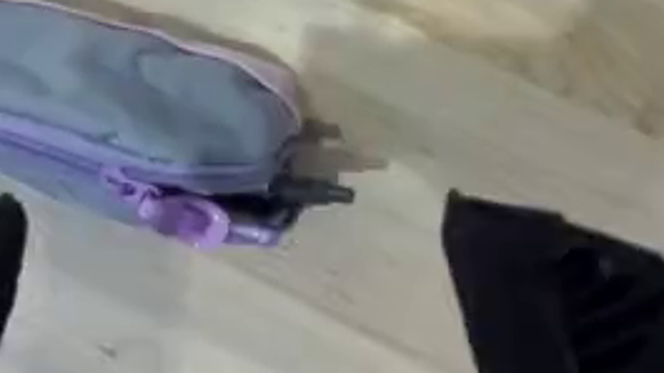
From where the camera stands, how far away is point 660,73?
36.7 cm

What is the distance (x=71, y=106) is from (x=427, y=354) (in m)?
0.192

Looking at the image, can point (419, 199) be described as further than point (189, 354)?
No

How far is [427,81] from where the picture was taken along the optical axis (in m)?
0.384

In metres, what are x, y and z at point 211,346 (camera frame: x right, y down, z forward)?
(-0.059, 0.077, 0.442)

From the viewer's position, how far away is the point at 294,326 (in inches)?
16.91

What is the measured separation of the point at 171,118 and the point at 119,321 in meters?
0.146

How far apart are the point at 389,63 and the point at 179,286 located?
14.8 centimetres

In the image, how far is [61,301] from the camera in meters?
0.451

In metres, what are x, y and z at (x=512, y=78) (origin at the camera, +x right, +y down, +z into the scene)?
(0.071, -0.043, 0.378)

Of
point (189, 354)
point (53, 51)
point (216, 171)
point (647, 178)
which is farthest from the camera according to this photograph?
point (189, 354)

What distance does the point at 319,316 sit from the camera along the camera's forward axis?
426 millimetres

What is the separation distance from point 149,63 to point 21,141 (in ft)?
0.195

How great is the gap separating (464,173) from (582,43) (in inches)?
2.74

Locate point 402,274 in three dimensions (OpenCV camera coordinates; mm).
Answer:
(30, 38, 411)

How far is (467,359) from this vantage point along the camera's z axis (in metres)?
0.417

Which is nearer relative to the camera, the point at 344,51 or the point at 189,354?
the point at 344,51

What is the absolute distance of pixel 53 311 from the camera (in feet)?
1.491

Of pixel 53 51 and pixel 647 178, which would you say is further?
pixel 647 178

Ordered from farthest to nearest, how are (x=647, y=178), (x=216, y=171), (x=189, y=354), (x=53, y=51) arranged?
(x=189, y=354), (x=647, y=178), (x=53, y=51), (x=216, y=171)

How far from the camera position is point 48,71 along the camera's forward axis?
0.350m

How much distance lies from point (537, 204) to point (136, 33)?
18.0cm

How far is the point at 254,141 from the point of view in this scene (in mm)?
339
